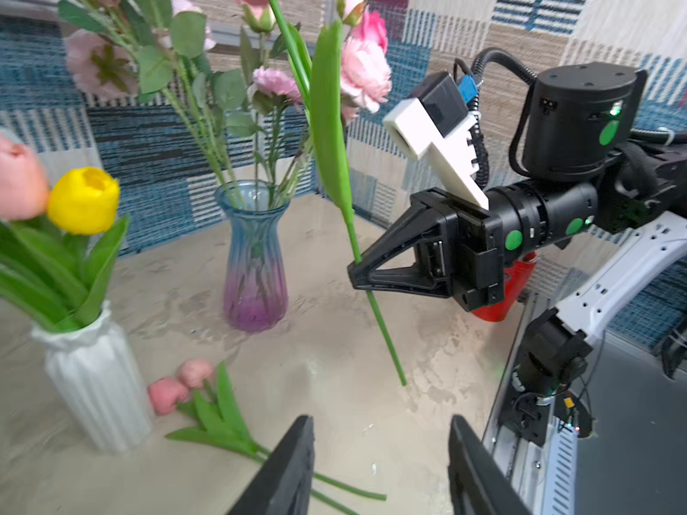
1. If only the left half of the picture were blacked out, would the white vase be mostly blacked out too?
yes
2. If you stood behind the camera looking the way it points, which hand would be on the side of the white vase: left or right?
left
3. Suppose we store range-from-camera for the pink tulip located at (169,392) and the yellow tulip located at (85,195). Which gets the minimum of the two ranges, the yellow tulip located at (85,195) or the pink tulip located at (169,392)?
the yellow tulip
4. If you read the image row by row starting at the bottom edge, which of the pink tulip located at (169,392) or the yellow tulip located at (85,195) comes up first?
the pink tulip
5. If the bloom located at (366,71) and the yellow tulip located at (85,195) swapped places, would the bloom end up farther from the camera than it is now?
no
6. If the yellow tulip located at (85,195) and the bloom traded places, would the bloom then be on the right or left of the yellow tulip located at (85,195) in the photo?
left
